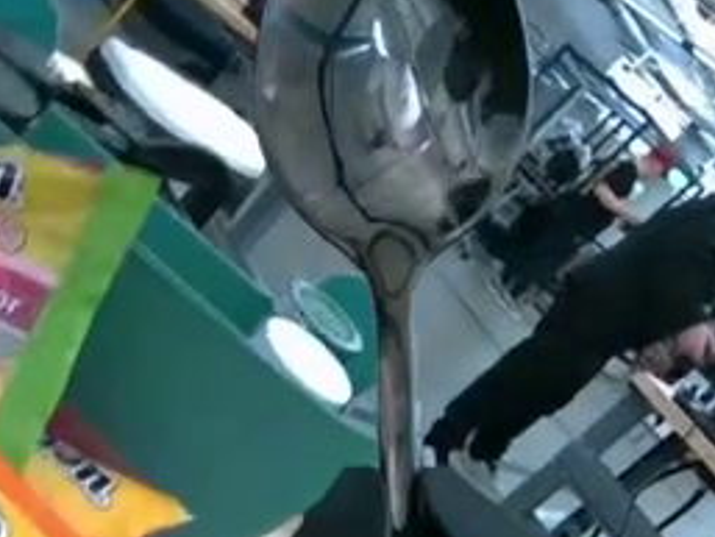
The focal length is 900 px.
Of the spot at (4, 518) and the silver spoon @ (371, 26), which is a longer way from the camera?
the spot at (4, 518)
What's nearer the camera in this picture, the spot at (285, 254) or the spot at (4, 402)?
the spot at (4, 402)
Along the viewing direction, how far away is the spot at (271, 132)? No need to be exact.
108 millimetres
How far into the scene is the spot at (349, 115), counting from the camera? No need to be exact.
108 millimetres
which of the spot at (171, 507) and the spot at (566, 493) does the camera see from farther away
the spot at (566, 493)
